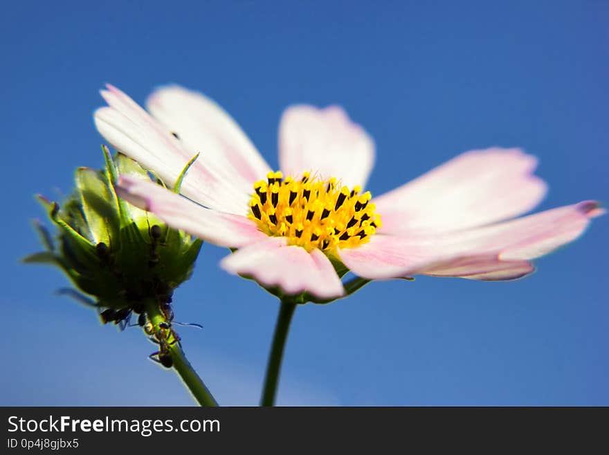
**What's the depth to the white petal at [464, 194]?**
I'd say 15.4 centimeters.

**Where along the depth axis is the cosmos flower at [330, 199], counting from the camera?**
It's roughly 13.9 centimeters from the lens.

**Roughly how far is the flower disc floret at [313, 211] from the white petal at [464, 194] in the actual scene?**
They're about 3.1 centimeters apart.

